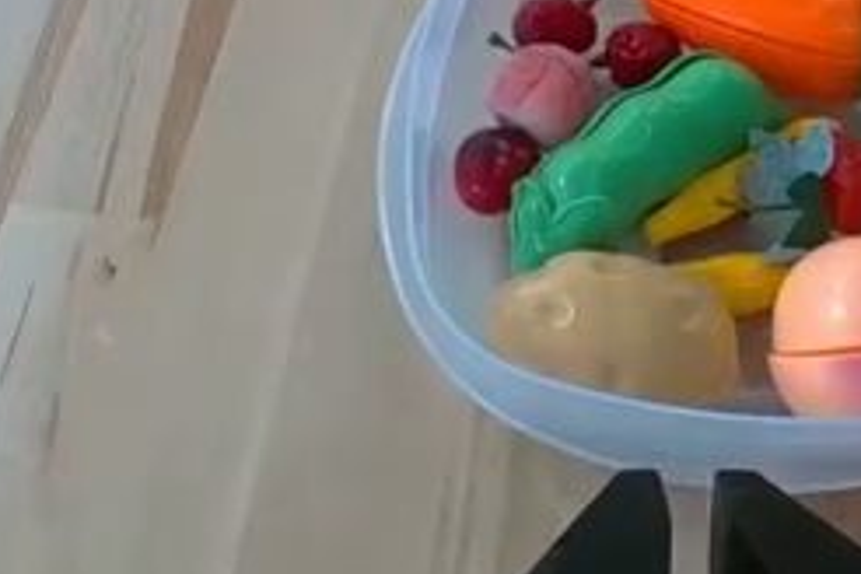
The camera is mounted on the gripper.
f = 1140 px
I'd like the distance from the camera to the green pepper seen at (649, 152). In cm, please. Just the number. 29.3
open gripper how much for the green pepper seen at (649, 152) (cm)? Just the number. 2.8
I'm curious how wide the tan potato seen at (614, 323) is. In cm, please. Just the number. 3.3
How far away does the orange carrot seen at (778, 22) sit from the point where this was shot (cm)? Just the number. 30.5
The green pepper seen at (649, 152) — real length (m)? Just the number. 0.083
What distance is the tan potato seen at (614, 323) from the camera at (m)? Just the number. 0.271
